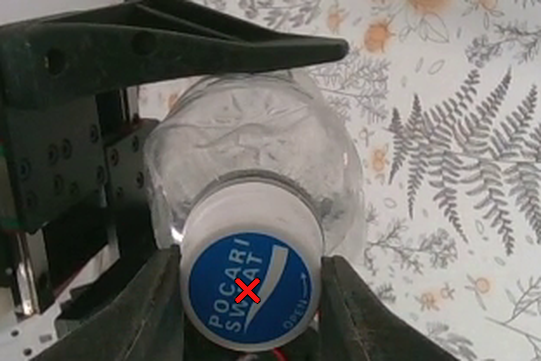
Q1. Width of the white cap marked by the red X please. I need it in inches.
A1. 1.1 inches.

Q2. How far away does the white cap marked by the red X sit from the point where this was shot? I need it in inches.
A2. 5.2 inches.

